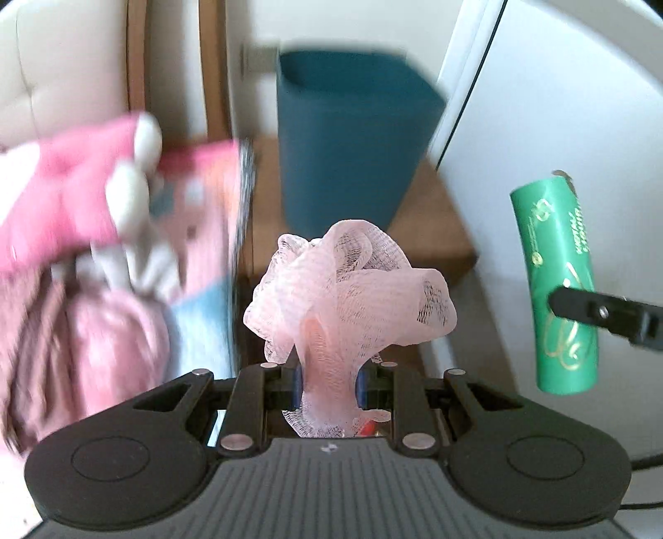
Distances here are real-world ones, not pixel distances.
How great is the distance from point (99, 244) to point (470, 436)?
436 mm

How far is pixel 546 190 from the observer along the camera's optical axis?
0.150 metres

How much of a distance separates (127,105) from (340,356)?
0.621 m

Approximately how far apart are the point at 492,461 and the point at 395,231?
1.809ft

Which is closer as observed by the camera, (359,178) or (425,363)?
(359,178)

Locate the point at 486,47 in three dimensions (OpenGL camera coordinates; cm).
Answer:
(36.4, 52.6, -48.6)

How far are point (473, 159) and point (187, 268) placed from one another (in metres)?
0.675

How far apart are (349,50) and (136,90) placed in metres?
0.402

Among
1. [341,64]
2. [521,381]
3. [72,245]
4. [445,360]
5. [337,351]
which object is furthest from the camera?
[445,360]

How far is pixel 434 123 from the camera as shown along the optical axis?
0.343 meters

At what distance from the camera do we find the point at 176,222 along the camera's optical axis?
50.7cm

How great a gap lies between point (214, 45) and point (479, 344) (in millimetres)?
888

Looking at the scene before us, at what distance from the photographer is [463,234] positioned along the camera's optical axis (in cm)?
60.6

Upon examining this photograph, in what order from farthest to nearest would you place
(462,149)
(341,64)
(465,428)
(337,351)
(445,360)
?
(445,360) > (462,149) > (341,64) > (337,351) > (465,428)

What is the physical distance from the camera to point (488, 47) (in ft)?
1.596

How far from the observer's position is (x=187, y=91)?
1.612 feet

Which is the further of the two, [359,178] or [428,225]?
[428,225]

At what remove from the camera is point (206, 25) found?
363 millimetres

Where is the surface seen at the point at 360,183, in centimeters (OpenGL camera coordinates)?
(4.6, 13.0, -41.1)

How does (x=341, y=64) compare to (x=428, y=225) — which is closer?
(x=341, y=64)

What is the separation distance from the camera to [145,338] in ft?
1.153

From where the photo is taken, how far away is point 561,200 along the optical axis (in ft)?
0.479

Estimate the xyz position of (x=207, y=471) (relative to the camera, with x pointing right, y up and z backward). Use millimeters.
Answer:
(-24, -38, -48)
